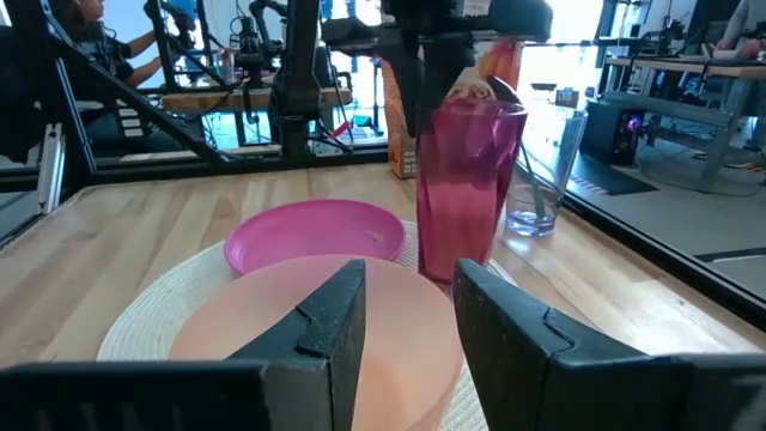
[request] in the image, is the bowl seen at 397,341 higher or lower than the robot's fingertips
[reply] lower
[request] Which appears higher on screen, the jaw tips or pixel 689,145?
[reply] pixel 689,145
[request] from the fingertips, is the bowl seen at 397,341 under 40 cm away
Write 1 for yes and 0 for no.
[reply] 1
